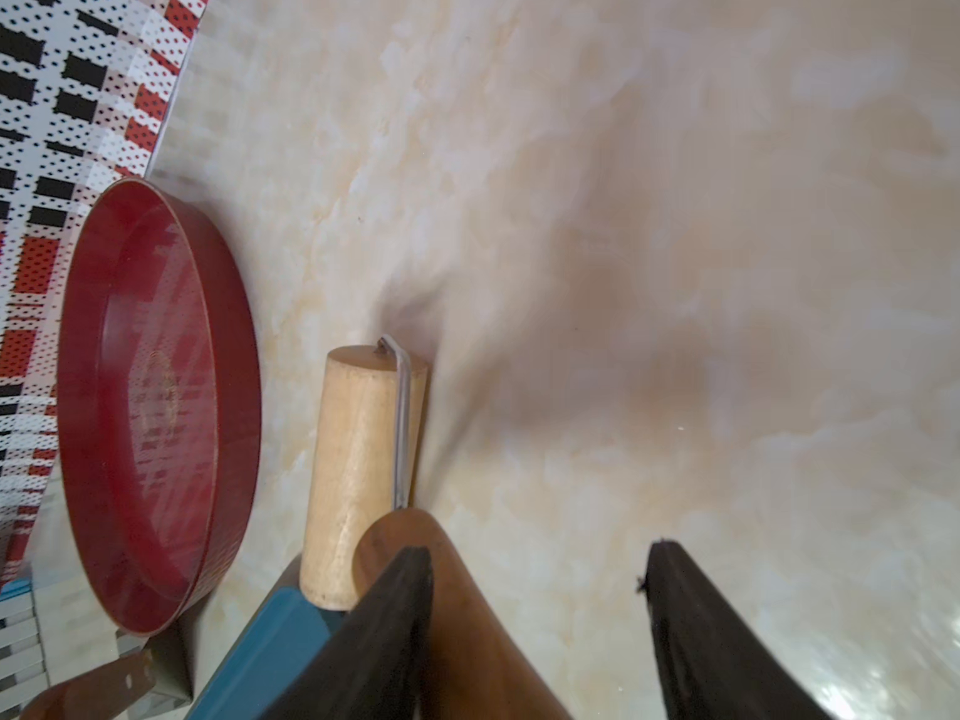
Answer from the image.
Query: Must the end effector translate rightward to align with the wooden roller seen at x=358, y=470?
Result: no
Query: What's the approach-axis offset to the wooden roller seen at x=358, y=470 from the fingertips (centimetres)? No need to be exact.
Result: 6 cm
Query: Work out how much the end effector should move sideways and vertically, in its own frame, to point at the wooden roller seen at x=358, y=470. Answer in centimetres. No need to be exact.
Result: left 7 cm, down 3 cm
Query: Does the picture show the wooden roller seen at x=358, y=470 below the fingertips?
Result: no
